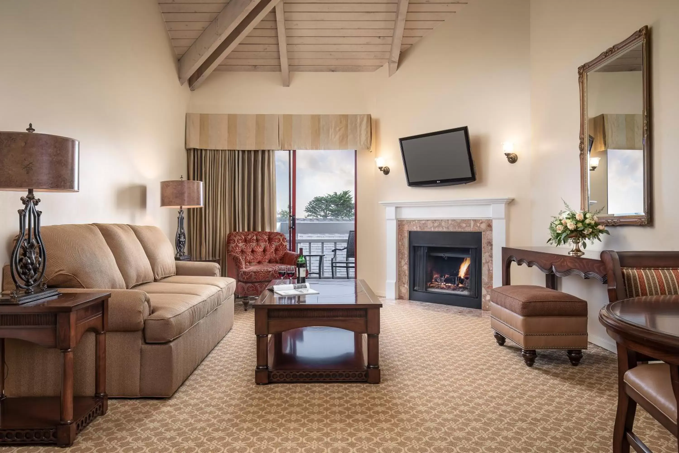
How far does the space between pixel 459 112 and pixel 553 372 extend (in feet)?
10.9

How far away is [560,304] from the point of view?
3010mm

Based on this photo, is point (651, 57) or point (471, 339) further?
point (471, 339)

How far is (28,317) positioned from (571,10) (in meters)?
4.54

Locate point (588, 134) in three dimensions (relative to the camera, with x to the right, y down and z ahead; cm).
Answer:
(204, -76, 363)

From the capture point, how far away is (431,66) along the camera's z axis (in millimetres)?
5523

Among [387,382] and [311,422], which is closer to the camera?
[311,422]

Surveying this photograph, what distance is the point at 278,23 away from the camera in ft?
17.2

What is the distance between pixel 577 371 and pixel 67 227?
3.47 m

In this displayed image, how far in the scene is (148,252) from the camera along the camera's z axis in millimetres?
3844

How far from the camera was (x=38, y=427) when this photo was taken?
77.0 inches

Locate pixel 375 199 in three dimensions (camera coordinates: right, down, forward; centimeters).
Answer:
(50, -37, 611)

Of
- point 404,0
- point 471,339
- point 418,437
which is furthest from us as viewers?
point 404,0

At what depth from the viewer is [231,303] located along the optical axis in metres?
4.06

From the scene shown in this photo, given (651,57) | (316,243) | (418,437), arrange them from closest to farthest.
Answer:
(418,437) < (651,57) < (316,243)

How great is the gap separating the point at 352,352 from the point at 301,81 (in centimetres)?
420

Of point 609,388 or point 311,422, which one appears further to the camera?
point 609,388

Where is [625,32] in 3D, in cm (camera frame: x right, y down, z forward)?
(209, -141, 323)

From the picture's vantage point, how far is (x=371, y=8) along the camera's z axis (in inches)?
207

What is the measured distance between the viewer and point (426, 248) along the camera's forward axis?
18.5ft

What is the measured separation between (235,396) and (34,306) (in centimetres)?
112

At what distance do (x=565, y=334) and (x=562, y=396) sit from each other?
0.63 m

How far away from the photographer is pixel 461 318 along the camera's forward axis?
462 centimetres
